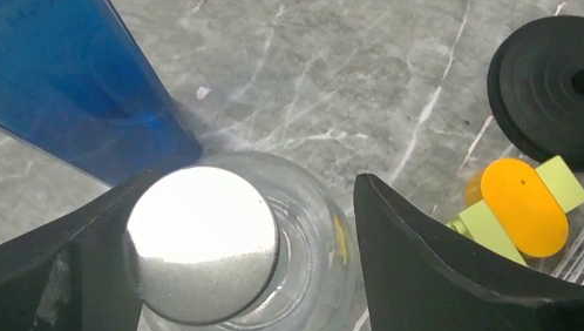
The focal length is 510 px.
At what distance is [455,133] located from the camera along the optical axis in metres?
0.36

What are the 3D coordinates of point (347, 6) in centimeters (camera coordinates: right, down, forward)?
(4.2, -12.2, 38.2)

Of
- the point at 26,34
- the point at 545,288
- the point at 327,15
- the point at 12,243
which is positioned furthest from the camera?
the point at 327,15

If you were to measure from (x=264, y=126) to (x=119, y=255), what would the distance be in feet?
0.83

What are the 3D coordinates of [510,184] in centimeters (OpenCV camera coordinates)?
(13.6, 1.1, 32.3)

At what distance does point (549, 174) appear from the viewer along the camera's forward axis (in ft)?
1.07

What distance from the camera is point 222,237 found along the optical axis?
0.347 feet

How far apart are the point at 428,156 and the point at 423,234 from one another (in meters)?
0.27

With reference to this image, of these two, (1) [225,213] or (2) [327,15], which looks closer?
(1) [225,213]

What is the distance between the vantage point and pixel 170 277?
105mm

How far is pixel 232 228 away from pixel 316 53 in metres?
0.28

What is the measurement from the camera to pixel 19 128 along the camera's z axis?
0.18 meters

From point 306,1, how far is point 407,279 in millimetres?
325

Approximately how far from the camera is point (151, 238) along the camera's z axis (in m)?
0.11

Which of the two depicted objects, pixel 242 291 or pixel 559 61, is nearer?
pixel 242 291

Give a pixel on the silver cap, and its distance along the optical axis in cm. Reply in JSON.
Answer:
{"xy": [202, 243], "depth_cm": 10.6}

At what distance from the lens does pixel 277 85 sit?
368 mm

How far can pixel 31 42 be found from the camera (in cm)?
14.7
